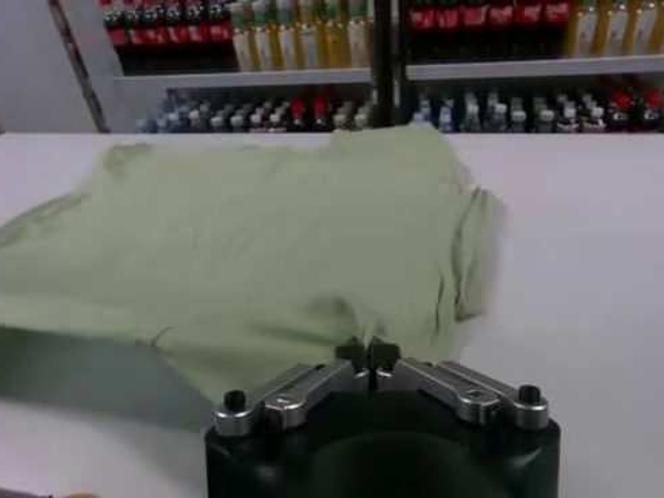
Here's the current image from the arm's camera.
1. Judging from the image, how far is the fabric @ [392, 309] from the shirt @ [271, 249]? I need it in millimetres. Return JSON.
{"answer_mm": 150}
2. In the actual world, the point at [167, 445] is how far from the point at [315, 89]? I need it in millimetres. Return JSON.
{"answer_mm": 1475}
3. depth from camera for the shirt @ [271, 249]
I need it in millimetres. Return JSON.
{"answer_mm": 458}
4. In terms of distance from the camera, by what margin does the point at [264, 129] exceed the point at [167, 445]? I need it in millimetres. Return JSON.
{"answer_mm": 1206}
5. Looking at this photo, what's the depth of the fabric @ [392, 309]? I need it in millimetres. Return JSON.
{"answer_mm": 373}
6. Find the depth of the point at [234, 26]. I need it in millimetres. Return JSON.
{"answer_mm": 1384}
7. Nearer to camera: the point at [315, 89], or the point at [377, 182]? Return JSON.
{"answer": "point at [377, 182]"}
